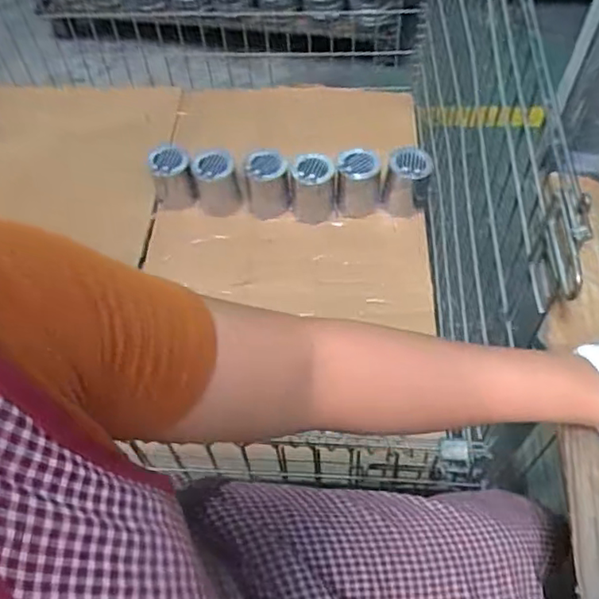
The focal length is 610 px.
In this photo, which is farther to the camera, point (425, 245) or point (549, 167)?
point (425, 245)

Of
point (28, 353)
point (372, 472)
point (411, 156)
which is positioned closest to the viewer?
point (28, 353)

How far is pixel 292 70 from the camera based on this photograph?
78.59 inches

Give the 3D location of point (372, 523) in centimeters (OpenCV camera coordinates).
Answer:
(6.7, 20.5, 56.0)

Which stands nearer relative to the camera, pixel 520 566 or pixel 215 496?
pixel 215 496

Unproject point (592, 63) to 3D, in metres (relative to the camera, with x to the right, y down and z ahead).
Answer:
(0.260, -0.210, 0.545)

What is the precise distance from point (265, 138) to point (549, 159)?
925 millimetres

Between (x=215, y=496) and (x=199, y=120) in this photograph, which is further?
(x=199, y=120)

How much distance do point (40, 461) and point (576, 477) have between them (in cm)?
36.1

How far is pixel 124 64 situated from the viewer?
65.97 inches

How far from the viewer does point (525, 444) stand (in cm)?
100.6

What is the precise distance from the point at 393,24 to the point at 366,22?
17.0 centimetres

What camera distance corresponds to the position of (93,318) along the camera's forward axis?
0.28 metres

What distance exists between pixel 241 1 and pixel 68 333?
180.6 cm

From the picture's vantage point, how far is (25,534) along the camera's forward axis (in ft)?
0.77

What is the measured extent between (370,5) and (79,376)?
162.6 centimetres

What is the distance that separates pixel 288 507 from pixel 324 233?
2.628ft

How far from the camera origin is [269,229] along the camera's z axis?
50.61 inches

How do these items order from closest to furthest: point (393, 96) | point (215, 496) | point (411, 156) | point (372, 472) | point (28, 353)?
point (28, 353) → point (215, 496) → point (372, 472) → point (411, 156) → point (393, 96)

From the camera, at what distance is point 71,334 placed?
10.52 inches

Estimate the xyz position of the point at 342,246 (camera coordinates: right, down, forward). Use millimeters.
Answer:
(89, -109, 1261)

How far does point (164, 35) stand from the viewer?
174.8 centimetres

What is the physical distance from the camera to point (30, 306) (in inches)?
9.95
